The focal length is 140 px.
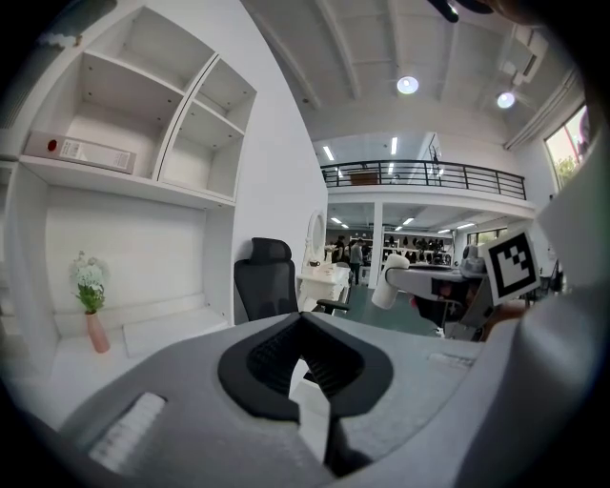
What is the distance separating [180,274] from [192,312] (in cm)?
18.4

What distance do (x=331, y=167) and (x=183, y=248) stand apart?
4927 millimetres

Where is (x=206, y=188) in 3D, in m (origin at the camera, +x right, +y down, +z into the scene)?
(-0.490, -0.271, 0.615)

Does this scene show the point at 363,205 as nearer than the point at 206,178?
No

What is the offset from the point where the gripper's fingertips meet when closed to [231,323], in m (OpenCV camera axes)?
(-0.324, 0.299, 0.425)

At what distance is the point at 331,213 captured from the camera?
535.5 centimetres

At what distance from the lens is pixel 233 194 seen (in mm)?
518

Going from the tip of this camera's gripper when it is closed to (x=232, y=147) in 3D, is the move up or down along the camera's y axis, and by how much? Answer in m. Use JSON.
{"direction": "up", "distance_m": 0.487}

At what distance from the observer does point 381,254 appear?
3944 mm

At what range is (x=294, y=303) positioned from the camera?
1.08 meters

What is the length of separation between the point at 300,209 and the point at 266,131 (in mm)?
862

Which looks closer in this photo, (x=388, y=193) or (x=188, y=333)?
(x=188, y=333)

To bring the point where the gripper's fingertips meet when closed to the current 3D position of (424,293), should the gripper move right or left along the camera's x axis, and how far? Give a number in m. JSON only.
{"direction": "right", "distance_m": 0.135}

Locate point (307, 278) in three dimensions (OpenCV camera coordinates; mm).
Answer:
(37, 415, 1598)

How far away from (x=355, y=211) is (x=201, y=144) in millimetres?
5105

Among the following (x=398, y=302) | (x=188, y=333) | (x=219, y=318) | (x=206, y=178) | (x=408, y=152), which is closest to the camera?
(x=188, y=333)

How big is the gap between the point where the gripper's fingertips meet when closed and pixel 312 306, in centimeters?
216.3

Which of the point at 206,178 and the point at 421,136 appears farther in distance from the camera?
the point at 421,136

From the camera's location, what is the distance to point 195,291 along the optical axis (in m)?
0.60

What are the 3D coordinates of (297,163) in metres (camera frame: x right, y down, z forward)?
(-0.069, -0.863, 1.454)

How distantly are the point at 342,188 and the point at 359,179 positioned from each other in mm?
675

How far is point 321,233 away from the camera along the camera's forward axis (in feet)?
7.37

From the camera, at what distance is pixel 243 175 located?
823mm

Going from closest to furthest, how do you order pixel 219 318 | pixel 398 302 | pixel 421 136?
pixel 219 318
pixel 398 302
pixel 421 136

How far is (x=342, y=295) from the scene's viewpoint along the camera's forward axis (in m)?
2.36

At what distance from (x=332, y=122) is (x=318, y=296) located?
17.727ft

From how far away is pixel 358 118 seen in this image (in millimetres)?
3707
